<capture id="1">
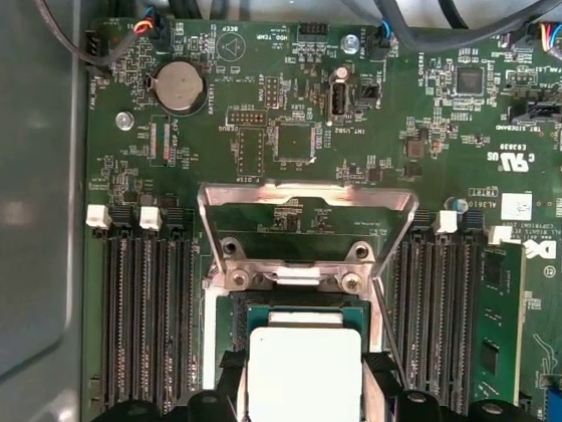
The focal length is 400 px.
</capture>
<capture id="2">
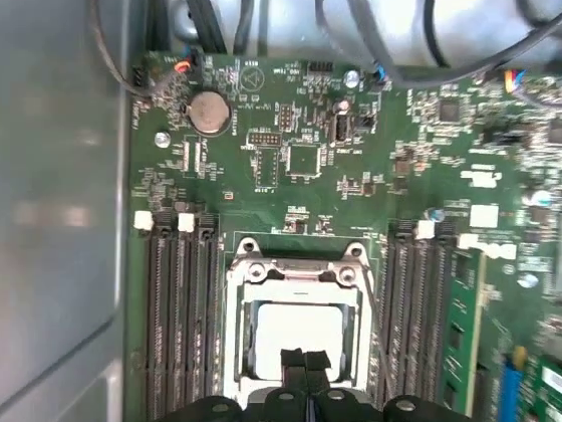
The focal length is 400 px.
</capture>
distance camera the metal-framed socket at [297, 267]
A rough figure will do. 20 cm.
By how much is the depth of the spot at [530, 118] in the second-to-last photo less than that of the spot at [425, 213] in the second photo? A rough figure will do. 4 cm.
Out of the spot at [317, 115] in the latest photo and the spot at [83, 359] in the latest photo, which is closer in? The spot at [83, 359] in the latest photo.
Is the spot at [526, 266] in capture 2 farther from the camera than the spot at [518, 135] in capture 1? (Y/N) Y.
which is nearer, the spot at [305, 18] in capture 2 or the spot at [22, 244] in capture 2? The spot at [22, 244] in capture 2.
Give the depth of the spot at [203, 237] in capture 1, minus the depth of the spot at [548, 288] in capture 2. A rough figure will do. -4 cm.
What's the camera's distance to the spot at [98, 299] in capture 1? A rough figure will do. 17 cm.
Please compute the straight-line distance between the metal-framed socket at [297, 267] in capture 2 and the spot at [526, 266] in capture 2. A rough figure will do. 12 cm.
